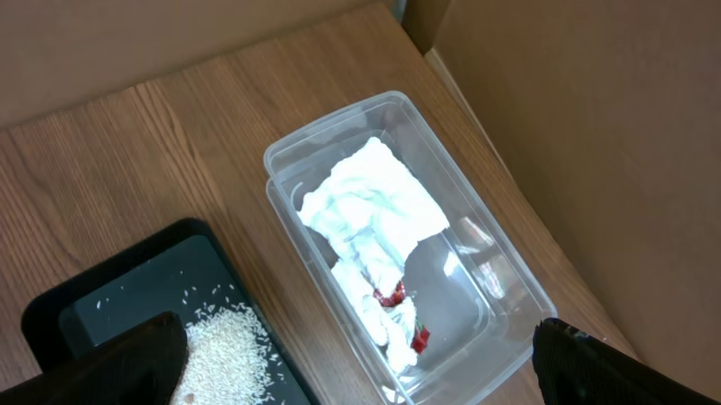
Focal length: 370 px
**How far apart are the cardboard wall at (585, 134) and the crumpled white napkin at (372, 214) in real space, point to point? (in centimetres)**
27.1

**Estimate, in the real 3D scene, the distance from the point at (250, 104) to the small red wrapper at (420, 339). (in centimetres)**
37.1

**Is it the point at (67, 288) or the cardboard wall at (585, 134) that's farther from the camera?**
cardboard wall at (585, 134)

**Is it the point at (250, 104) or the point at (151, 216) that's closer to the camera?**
point at (151, 216)

